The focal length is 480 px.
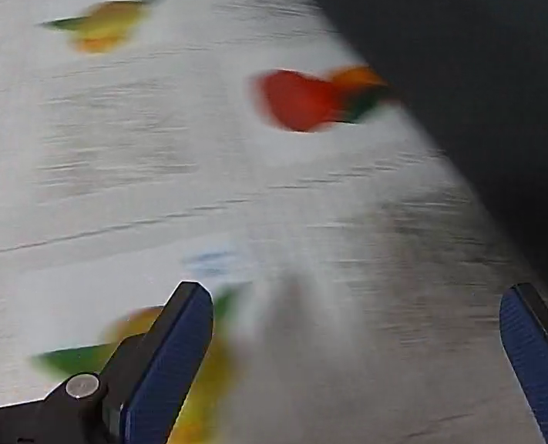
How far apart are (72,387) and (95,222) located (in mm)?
115

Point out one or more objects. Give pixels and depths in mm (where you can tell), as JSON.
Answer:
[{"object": "fruit-print tablecloth", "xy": [71, 124], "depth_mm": 218}, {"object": "small black garment", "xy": [518, 85]}]

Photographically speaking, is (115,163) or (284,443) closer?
(284,443)

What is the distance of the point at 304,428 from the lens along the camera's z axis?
14.1 cm

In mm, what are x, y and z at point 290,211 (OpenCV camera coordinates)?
(6, -4, 192)

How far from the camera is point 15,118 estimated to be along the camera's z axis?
8.66 inches

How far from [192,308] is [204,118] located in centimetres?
13.6

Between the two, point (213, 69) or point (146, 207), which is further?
point (213, 69)

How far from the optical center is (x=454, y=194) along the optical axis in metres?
0.198

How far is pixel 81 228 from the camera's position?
7.21 inches

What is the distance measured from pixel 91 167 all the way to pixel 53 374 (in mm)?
94

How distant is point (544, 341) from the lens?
82 millimetres

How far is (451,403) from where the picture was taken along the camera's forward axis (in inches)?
5.67

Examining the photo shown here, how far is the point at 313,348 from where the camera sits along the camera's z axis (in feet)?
0.516

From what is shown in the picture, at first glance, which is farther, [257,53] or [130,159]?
[257,53]

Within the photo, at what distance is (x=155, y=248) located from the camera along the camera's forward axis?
0.179 meters

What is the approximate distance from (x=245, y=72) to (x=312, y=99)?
0.135 ft

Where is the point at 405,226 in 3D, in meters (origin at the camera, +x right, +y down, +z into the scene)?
(0.053, 0.002, 0.188)
